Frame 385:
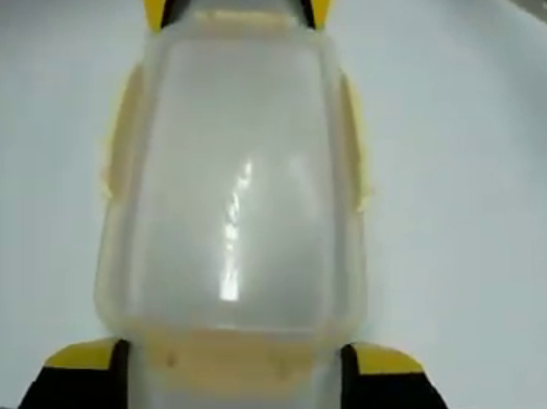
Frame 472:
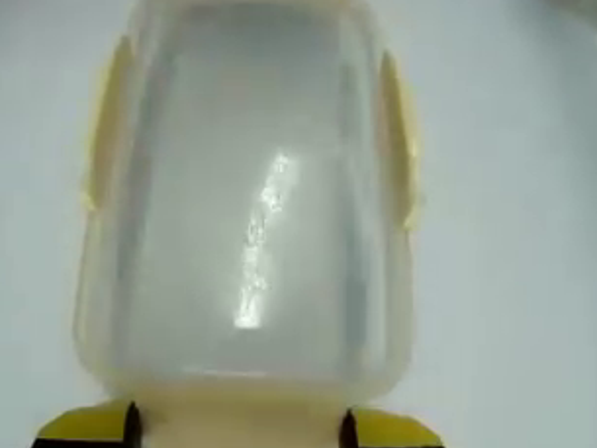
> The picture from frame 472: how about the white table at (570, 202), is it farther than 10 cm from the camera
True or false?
True
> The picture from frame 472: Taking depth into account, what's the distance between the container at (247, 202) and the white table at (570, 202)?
Around 21.1 cm
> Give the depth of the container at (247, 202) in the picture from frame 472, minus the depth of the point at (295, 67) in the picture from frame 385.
-3.1 cm
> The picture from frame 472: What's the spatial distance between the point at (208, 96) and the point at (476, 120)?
Around 16.2 cm
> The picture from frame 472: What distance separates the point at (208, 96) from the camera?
Around 15.2 cm
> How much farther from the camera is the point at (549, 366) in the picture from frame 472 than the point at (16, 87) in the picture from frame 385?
3.7 cm
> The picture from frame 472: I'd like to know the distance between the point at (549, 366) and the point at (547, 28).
Around 27.8 cm
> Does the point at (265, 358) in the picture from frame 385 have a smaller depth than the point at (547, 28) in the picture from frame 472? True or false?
True
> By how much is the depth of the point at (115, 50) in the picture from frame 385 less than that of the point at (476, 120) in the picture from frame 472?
6.1 cm
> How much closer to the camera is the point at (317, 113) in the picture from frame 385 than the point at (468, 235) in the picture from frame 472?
3.7 cm
